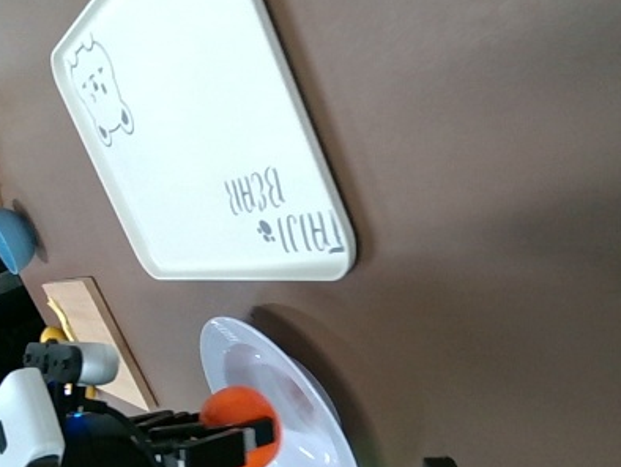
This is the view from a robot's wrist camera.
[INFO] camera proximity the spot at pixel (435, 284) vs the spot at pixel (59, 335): The spot at pixel (435, 284).
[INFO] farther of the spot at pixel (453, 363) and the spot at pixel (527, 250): The spot at pixel (453, 363).
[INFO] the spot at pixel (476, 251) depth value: 33cm.
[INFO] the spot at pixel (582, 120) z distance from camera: 25cm.
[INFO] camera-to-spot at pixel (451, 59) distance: 29cm.
